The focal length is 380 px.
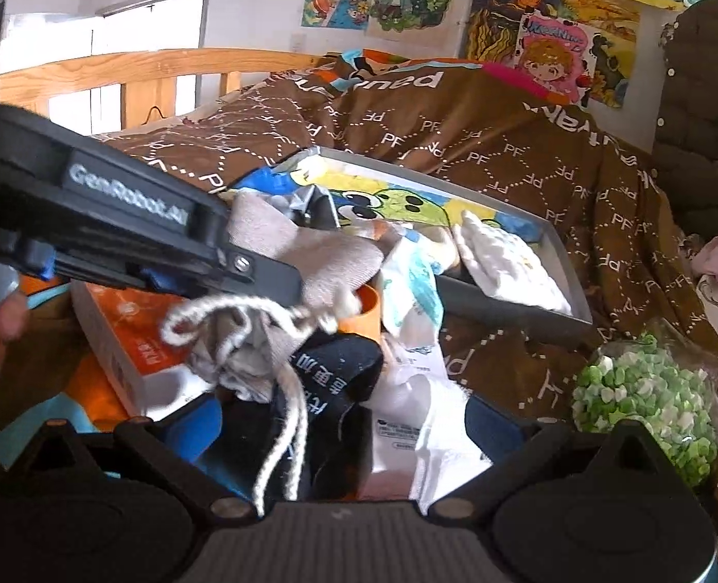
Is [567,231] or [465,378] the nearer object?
[465,378]

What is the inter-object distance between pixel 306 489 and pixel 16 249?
0.159 meters

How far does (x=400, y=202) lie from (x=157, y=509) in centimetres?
47.7

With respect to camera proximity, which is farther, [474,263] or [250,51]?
[250,51]

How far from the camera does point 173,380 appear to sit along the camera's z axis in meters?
0.157

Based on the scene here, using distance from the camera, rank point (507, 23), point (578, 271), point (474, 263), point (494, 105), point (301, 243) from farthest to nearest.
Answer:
point (507, 23)
point (494, 105)
point (578, 271)
point (474, 263)
point (301, 243)

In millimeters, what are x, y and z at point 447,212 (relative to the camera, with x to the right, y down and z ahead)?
(119, -106, 495)

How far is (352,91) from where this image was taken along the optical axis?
703 millimetres

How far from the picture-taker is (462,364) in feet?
0.925

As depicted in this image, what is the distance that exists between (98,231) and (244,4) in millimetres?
1544

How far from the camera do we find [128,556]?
36 millimetres

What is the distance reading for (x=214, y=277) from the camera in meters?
0.136

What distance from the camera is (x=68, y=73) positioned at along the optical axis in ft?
1.153

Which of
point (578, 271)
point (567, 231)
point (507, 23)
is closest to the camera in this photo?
point (578, 271)

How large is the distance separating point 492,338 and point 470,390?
0.179 feet

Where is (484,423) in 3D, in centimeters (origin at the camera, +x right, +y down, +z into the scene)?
(3.9, 4.0, 10.8)

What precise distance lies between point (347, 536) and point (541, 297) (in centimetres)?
27.6

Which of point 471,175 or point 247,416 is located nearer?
point 247,416

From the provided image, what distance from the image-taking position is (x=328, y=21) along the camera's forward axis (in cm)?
106.1

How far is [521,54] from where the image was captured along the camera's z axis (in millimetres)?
897

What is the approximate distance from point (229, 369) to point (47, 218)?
3.82 inches

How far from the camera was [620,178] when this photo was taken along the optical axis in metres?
0.523

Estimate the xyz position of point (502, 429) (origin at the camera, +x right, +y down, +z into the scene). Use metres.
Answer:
(0.041, 0.039, 0.098)
